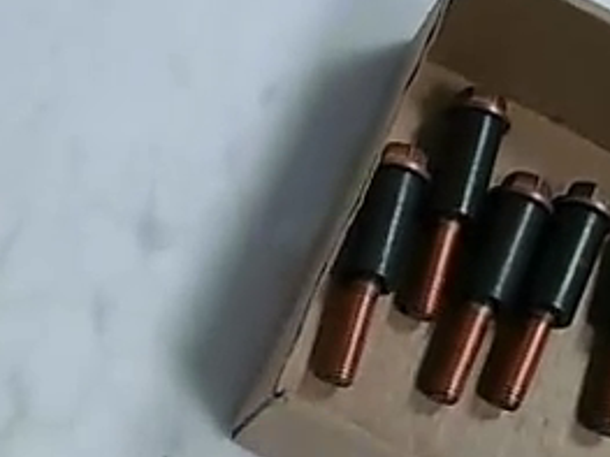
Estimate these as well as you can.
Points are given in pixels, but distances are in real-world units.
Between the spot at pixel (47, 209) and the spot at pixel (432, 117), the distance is 0.120 m.
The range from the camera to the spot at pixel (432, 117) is 0.330 m.
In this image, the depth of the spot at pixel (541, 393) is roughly 0.309 m.
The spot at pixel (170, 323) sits 0.295 m from the camera.
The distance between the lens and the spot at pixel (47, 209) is 0.298 m.
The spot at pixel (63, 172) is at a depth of 0.303 m.
